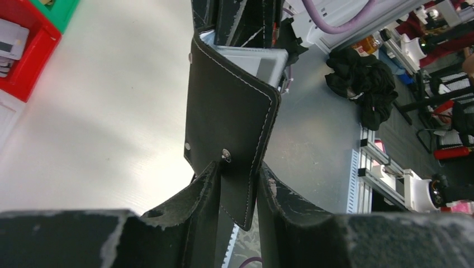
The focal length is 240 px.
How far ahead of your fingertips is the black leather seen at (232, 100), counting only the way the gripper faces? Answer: 1.4 centimeters
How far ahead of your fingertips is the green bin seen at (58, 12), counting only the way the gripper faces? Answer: 29.5 centimeters
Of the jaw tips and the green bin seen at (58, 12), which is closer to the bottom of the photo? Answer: the jaw tips
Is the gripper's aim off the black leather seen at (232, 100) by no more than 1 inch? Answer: no
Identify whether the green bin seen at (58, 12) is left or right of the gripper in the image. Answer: left
